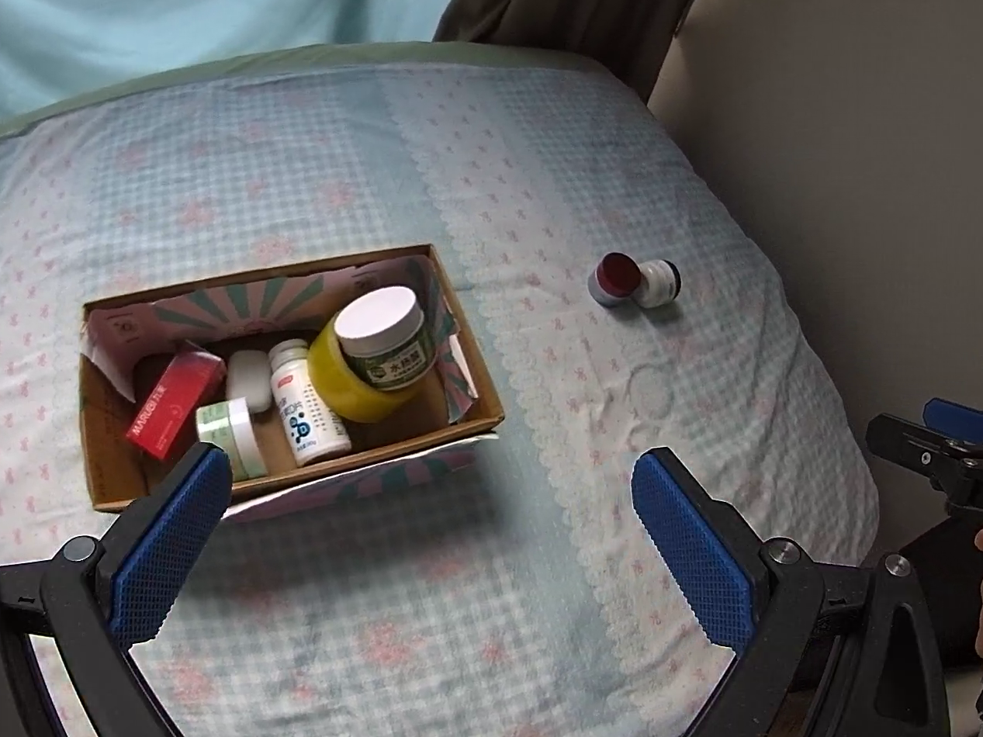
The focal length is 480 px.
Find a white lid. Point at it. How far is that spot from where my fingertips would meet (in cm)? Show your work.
Where the fingertips would meet: at (433, 441), depth ≈ 13.1 cm
White lid: at (384, 316), depth ≈ 38.0 cm
Forward = object depth − fingertip depth = 38.0 − 13.1 = 24.9 cm
Right of the fingertips ≈ -4.0 cm
Down from the fingertips ≈ -3.4 cm
Distance = √(forward² + right² + down²) = √(24.9² + (-4.0)² + (-3.4)²) = 25.4 cm
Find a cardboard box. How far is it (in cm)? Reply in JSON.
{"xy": [129, 333], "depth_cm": 38.5}
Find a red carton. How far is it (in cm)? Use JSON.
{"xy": [194, 372], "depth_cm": 39.3}
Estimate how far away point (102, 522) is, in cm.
33.7
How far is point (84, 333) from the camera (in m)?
0.325
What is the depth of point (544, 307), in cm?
54.9
